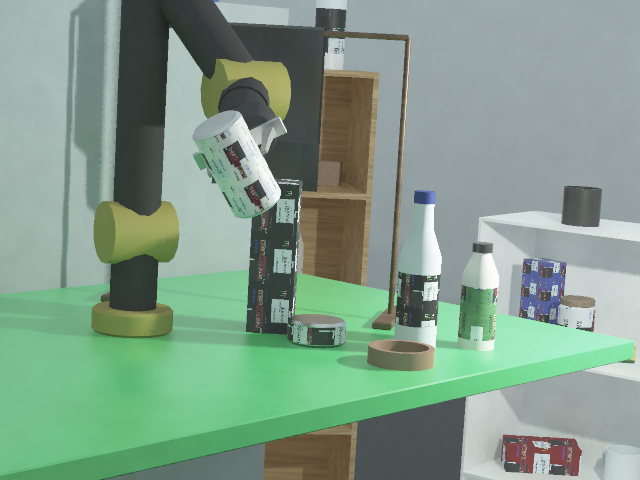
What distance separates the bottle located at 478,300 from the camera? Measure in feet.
6.7
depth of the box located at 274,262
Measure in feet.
6.8
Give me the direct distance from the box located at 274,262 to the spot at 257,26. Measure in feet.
1.3
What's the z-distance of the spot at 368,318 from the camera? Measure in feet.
7.4
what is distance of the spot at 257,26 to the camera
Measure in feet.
7.3
